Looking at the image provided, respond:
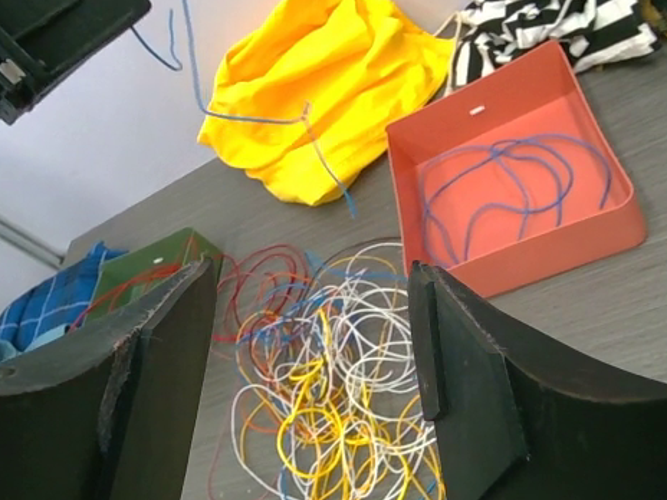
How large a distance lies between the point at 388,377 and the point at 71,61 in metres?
0.358

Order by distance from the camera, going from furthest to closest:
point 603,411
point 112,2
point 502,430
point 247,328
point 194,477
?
point 247,328, point 194,477, point 112,2, point 502,430, point 603,411

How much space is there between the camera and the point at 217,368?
25.11 inches

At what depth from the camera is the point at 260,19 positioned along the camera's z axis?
2.338 feet

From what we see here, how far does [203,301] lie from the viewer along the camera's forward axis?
0.136m

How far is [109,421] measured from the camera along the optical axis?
80 millimetres

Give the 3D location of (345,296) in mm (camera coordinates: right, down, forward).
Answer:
(12, 46, 566)

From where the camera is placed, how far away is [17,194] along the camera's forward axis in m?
0.965

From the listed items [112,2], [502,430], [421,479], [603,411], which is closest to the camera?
[603,411]

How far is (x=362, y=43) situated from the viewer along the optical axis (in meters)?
0.641

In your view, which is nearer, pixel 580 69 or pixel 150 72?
pixel 580 69

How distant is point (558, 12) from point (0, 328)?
879mm

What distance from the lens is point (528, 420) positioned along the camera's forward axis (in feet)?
0.238

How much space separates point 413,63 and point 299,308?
0.313m

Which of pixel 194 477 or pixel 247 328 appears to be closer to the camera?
pixel 194 477

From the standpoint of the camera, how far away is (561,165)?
1.677 feet

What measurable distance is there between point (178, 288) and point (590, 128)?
487 millimetres

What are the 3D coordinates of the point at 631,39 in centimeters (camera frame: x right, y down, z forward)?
(26.5, -18.7, 48.9)

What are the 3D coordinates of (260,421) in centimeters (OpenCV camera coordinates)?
(-7.2, 16.8, 56.1)

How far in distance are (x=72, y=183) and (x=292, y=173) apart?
18.68 inches

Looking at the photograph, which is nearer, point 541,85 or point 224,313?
point 541,85

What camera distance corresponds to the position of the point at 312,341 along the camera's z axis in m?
0.568

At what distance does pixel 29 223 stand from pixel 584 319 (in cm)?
96.8
